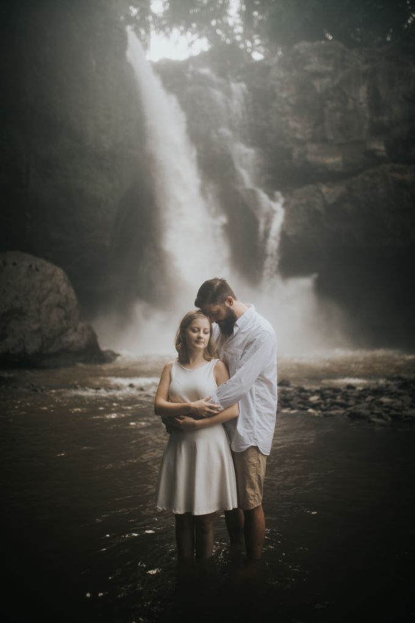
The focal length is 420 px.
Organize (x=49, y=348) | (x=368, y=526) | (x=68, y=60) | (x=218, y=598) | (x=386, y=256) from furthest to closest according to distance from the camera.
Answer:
(x=386, y=256), (x=68, y=60), (x=49, y=348), (x=368, y=526), (x=218, y=598)

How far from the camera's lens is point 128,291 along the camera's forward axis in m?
21.9

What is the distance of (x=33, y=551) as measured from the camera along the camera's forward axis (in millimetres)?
2996

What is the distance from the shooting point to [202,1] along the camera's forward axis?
3041 cm

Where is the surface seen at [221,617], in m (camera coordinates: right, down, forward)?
(0.08, 1.67, 2.32)

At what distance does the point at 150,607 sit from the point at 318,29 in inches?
1203

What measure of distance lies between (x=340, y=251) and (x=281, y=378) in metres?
12.9

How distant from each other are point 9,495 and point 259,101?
2369cm

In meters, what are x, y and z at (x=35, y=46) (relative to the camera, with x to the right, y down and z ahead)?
(-6.54, -10.06, 16.11)

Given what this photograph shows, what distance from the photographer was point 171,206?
69.1 feet

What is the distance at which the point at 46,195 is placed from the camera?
55.6 ft

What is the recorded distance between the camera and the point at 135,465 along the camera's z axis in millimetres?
4844

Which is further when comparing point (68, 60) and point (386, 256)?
point (386, 256)

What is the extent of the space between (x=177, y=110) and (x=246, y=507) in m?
23.4

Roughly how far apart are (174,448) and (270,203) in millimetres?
20276

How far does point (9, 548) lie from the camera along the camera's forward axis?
10.0ft

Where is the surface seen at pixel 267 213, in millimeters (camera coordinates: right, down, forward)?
(2995, -4930, 21375)

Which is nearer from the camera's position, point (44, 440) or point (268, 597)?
point (268, 597)

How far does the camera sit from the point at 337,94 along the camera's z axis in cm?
2170

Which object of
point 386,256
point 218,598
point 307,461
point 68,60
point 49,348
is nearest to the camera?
point 218,598

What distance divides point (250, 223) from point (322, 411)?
608 inches

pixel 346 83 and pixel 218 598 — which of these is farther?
pixel 346 83

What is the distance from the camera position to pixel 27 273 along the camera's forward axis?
564 inches
